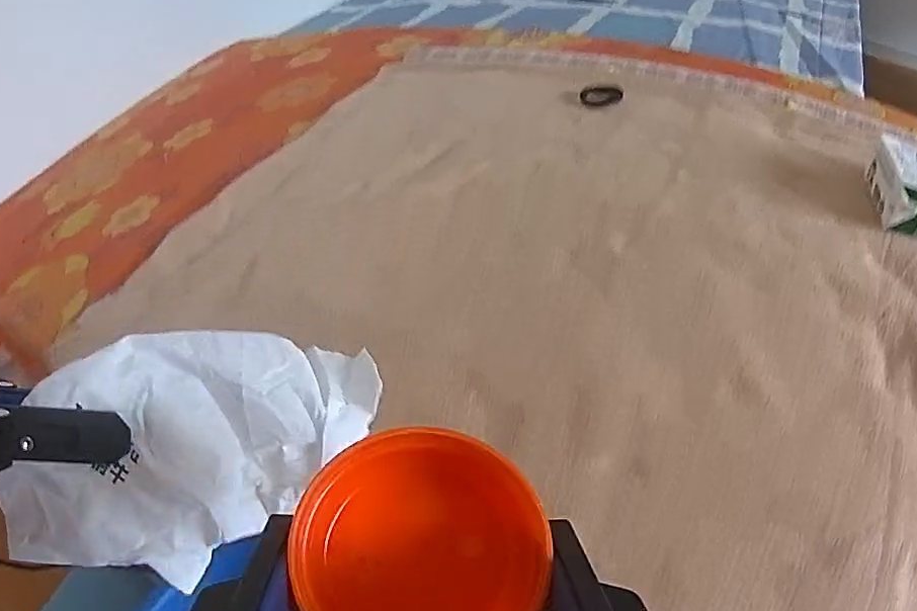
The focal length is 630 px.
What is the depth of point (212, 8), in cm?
94.0
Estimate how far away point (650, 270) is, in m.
0.344
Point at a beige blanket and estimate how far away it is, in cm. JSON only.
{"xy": [813, 429], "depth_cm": 25.3}
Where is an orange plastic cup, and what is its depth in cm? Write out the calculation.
Location: (419, 542)
Edges: (287, 556), (551, 556)
Apparent size = 551 - 287 = 264 px
True size: about 4.6 cm
Distance = focal length * true size / apparent size = 630 * 4.6 / 264 = 11.0 cm
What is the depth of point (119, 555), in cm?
20.5
